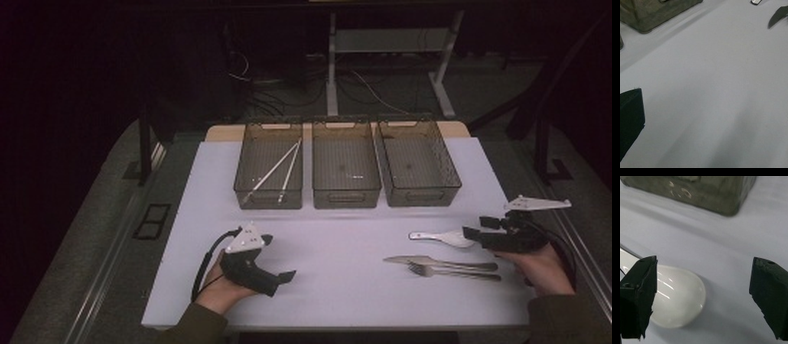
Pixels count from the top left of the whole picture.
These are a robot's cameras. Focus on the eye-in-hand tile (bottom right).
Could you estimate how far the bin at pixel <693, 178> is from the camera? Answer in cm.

Approx. 15.0 centimeters.

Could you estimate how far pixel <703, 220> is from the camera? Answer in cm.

Approx. 17.3 centimeters.

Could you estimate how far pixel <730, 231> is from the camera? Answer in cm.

Approx. 16.4 centimeters.

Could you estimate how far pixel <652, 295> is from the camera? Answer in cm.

Approx. 8.6 centimeters.

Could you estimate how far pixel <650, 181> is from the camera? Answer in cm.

Approx. 18.0 centimeters.

